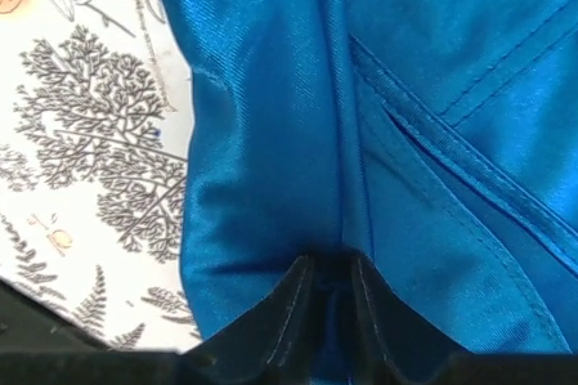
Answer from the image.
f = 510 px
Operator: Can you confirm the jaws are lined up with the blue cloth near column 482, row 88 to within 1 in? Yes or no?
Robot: No
